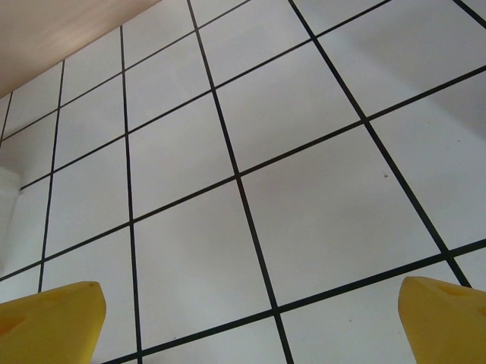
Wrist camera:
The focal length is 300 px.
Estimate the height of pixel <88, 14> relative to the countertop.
about 2.7 centimetres
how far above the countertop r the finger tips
about 9.7 centimetres
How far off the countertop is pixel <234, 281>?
about 0.0 centimetres
